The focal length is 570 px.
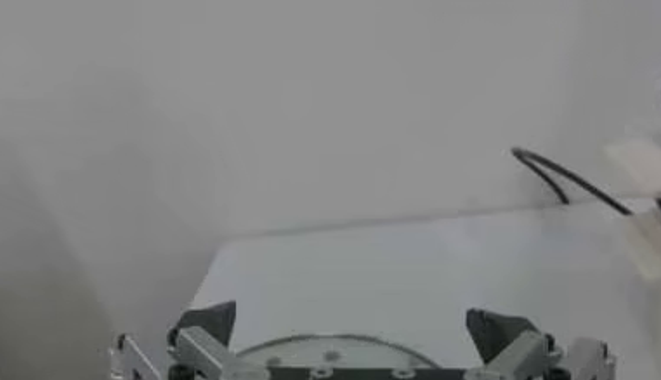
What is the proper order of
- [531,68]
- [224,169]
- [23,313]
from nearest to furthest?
[531,68], [224,169], [23,313]

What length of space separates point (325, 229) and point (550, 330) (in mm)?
329

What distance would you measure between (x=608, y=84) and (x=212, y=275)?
0.524m

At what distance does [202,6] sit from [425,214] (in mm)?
379

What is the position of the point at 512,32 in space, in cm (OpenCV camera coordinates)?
(20.8, -18.0, 65.2)

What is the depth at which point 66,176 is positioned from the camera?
755 mm

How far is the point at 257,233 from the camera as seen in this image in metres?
0.772

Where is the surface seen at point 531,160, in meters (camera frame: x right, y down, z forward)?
(0.250, -0.037, 0.712)

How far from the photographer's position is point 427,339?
531 mm

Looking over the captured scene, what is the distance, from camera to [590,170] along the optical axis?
71.3 cm

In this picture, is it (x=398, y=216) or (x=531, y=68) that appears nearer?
(x=531, y=68)

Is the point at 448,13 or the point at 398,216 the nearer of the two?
the point at 448,13

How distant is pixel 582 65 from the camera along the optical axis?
2.170 feet

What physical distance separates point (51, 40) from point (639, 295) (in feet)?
2.327

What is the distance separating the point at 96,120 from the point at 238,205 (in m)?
0.212

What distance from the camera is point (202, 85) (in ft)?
2.292

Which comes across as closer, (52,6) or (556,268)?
(556,268)

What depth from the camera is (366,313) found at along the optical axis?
0.581 m

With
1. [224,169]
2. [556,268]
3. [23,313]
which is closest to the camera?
[556,268]

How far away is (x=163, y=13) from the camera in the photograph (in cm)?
66.6

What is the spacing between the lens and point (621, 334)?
501 mm

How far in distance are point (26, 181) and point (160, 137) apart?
202mm

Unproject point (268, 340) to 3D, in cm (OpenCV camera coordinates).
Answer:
(-6.1, 14.6, 55.7)
